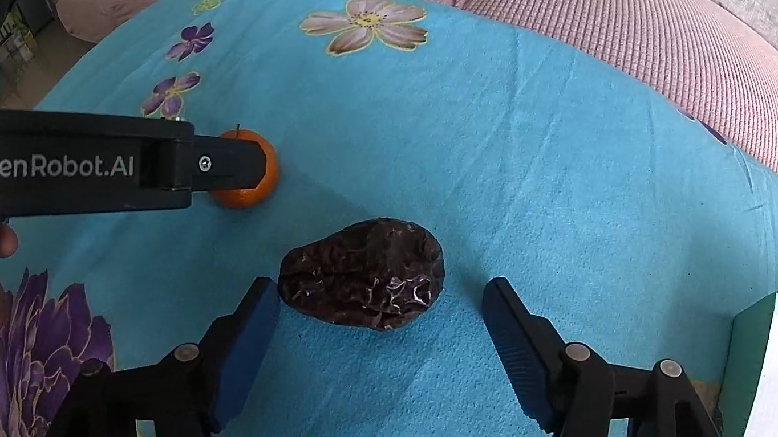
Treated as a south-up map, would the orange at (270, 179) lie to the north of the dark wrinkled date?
no
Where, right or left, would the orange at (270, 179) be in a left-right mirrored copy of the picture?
right
